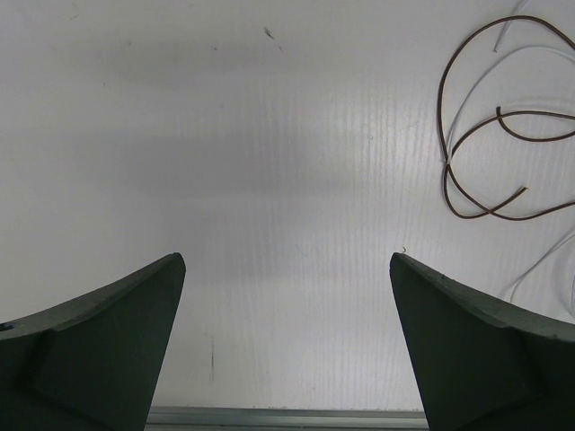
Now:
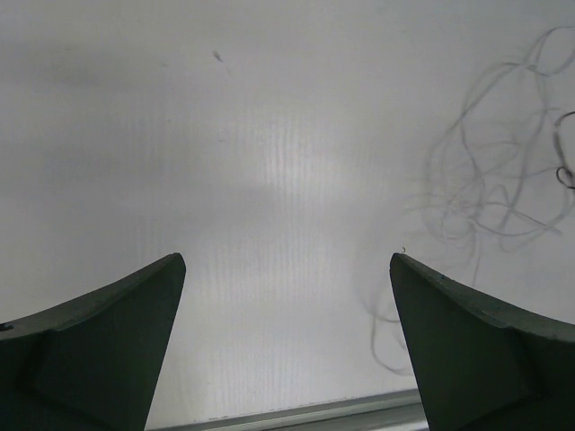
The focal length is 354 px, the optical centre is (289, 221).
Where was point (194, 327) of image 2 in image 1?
[251, 315]
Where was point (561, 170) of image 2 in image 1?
out of view
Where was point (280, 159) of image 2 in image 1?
[339, 141]
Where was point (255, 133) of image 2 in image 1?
[311, 114]
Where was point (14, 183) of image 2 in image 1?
[91, 172]
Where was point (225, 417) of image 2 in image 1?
[283, 407]
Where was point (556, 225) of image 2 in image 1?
out of view
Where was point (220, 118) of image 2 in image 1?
[272, 99]
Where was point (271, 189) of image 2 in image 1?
[330, 175]
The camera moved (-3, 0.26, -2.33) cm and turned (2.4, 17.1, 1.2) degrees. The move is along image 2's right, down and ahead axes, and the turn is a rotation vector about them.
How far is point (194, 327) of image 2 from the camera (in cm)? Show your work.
Same point in image 1: (251, 315)
Lens distortion: small
Corrected for the turn = (251, 315) rotated by (-2.4, -17.1, -1.2) degrees = (138, 342)
Shift in x = 138 - 194 = -56 px
Pixels from centre = 138 - 289 = -151 px
Depth = (focal length × move right - pixels from centre × move ahead) / shift = (354 × (-3) - (-151) × (-2.33)) / (-56) = (-1062 - 351.83) / (-56) = -1413.83 / (-56) = 25.2 cm
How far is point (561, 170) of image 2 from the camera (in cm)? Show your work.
Same point in image 1: out of view, so can't triangulate
Depth ≈ 32.1 cm
